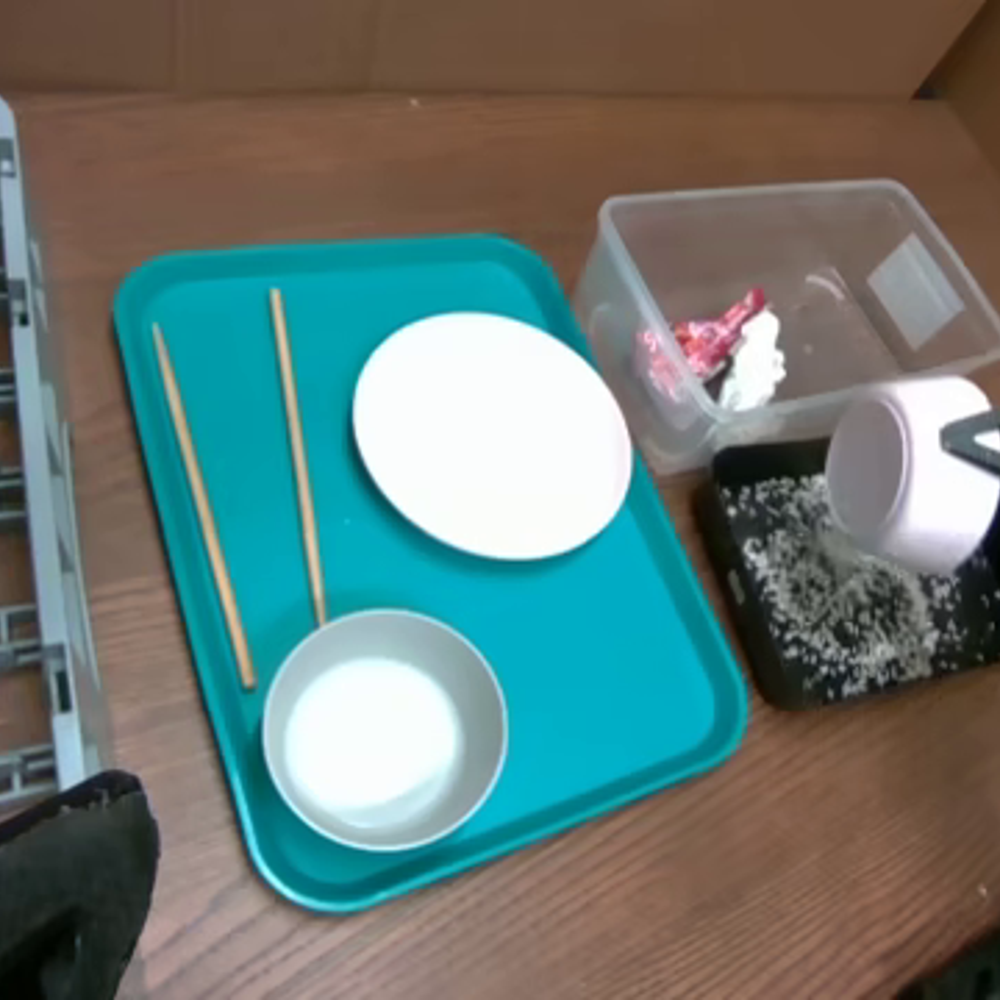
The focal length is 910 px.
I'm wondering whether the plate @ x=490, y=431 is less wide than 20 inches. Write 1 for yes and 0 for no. 1
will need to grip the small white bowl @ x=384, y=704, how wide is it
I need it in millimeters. 118 millimeters
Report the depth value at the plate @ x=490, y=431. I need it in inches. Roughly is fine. 24 inches
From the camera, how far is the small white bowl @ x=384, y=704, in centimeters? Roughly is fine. 49 centimeters
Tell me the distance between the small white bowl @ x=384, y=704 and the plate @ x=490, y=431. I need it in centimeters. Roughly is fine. 20 centimeters
